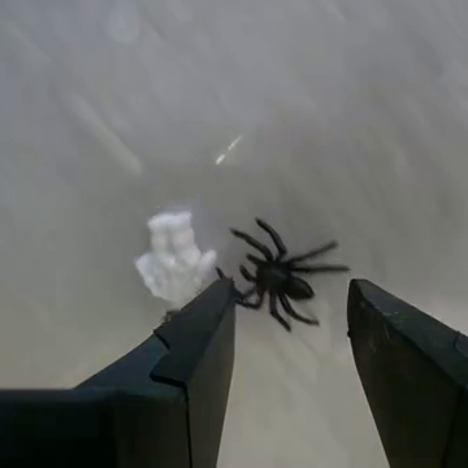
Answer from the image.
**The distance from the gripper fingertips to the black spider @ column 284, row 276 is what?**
I'd put it at 0.009m.

